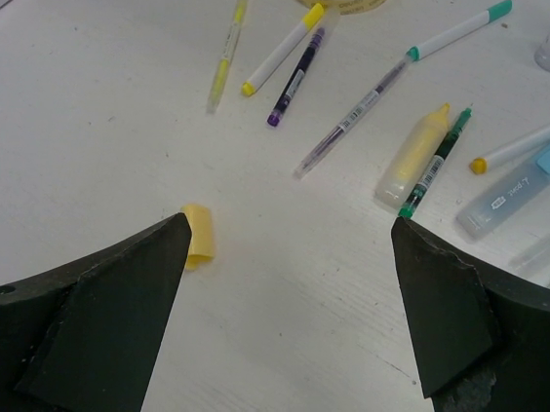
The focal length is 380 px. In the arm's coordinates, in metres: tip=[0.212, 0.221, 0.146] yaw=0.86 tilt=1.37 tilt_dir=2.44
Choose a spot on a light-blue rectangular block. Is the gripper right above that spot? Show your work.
Light-blue rectangular block: pixel (520, 186)
Going straight down, the gripper lands at: (305, 294)
Offset right in the image ≈ 0.159 m
Offset up in the image ≈ 0.073 m
Image right, in the arm's axes = (cos(yaw), sin(yaw)) = (cos(0.86), sin(0.86)) = (0.652, 0.758)
Image up, in the arm's axes = (-sin(yaw), cos(yaw)) = (-0.758, 0.652)
Move = offset right × image right + offset up × image up = 0.159 × (0.652, 0.758) + 0.073 × (-0.758, 0.652) = (0.048, 0.168) m
Goal = tip + move = (0.212, 0.221) + (0.048, 0.168) = (0.260, 0.389) m
Distance to move = √(0.048² + 0.168²) = 0.175 m
Lined up (within 0.02 m)? 0.175 ≥ 0.02, so no
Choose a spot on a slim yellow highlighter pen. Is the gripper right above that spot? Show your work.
Slim yellow highlighter pen: pixel (227, 47)
Going straight down, the gripper lands at: (305, 294)
Offset right in the image ≈ -0.072 m
Offset up in the image ≈ 0.219 m
Image right, in the arm's axes = (cos(yaw), sin(yaw)) = (cos(0.86), sin(0.86)) = (0.652, 0.758)
Image up, in the arm's axes = (-sin(yaw), cos(yaw)) = (-0.758, 0.652)
Move = offset right × image right + offset up × image up = -0.072 × (0.652, 0.758) + 0.219 × (-0.758, 0.652) = (-0.213, 0.088) m
Goal = tip + move = (0.212, 0.221) + (-0.213, 0.088) = (-0.001, 0.309) m
Distance to move = √((-0.213)² + 0.088²) = 0.230 m
Lined up (within 0.02 m)? 0.230 ≥ 0.02, so no
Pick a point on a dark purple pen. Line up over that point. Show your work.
Dark purple pen: pixel (297, 76)
Going straight down, the gripper lands at: (305, 294)
Offset right in the image ≈ -0.008 m
Offset up in the image ≈ 0.184 m
Image right, in the arm's axes = (cos(yaw), sin(yaw)) = (cos(0.86), sin(0.86)) = (0.652, 0.758)
Image up, in the arm's axes = (-sin(yaw), cos(yaw)) = (-0.758, 0.652)
Move = offset right × image right + offset up × image up = -0.008 × (0.652, 0.758) + 0.184 × (-0.758, 0.652) = (-0.145, 0.114) m
Goal = tip + move = (0.212, 0.221) + (-0.145, 0.114) = (0.067, 0.335) m
Distance to move = √((-0.145)² + 0.114²) = 0.184 m
Lined up to begin with (within 0.02 m)? 0.184 ≥ 0.02, so no
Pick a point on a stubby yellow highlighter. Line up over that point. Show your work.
Stubby yellow highlighter: pixel (414, 154)
Going straight down, the gripper lands at: (305, 294)
Offset right in the image ≈ 0.084 m
Offset up in the image ≈ 0.101 m
Image right, in the arm's axes = (cos(yaw), sin(yaw)) = (cos(0.86), sin(0.86)) = (0.652, 0.758)
Image up, in the arm's axes = (-sin(yaw), cos(yaw)) = (-0.758, 0.652)
Move = offset right × image right + offset up × image up = 0.084 × (0.652, 0.758) + 0.101 × (-0.758, 0.652) = (-0.022, 0.130) m
Goal = tip + move = (0.212, 0.221) + (-0.022, 0.130) = (0.190, 0.351) m
Distance to move = √((-0.022)² + 0.130²) = 0.132 m
Lined up to begin with (within 0.02 m)? 0.132 ≥ 0.02, so no
